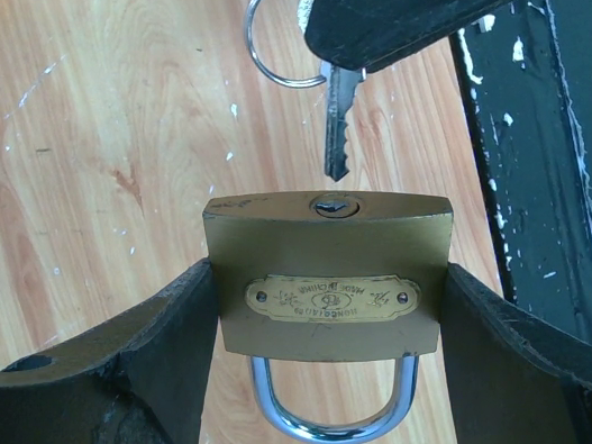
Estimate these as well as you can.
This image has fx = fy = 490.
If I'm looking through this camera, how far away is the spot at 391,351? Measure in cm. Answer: Around 14.3 cm
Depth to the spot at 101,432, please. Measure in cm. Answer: Around 7.0 cm
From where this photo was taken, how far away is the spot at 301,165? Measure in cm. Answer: Around 28.4 cm
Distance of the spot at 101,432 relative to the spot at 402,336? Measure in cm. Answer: Around 9.1 cm
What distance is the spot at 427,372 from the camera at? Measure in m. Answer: Around 0.299 m
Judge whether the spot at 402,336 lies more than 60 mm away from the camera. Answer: Yes
